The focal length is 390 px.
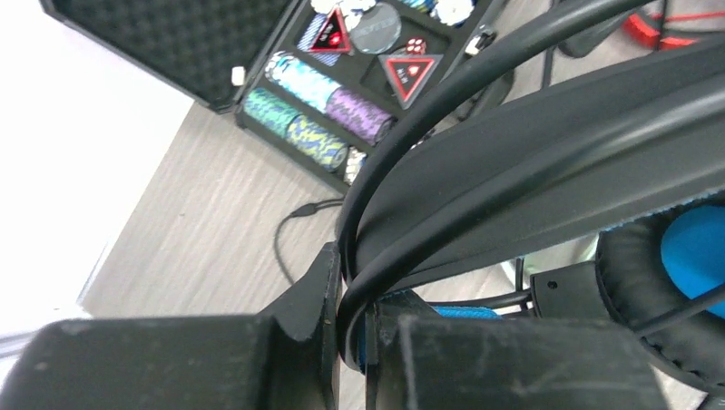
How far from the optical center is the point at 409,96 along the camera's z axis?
0.438 m

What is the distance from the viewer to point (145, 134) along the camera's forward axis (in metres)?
0.574

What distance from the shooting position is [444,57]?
42.8 cm

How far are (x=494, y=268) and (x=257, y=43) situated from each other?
0.397 m

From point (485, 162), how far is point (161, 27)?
472 mm

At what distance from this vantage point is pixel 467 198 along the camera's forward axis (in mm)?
75

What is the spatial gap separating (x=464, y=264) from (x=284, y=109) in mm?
414

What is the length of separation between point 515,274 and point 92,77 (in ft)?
1.802

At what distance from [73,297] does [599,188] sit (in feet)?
2.484

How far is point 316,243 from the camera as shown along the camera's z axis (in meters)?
0.507

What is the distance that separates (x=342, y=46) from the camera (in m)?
0.457

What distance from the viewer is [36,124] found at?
0.448 m

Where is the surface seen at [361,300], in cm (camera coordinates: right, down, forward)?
(0.0, 2.2, 9.1)

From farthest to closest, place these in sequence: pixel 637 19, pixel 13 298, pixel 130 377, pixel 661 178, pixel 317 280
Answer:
pixel 13 298
pixel 637 19
pixel 317 280
pixel 661 178
pixel 130 377

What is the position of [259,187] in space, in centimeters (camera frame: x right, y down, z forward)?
(-14.2, -2.4, 53.6)

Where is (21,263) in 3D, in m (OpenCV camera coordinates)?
(-0.462, 0.079, 0.520)

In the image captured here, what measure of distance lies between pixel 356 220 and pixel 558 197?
0.054 meters

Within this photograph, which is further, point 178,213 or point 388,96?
point 178,213

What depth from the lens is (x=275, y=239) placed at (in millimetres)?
523

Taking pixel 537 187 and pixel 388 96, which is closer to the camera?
pixel 537 187

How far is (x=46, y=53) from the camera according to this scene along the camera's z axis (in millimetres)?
421

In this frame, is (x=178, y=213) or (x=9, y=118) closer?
(x=9, y=118)

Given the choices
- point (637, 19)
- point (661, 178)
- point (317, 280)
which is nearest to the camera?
point (661, 178)
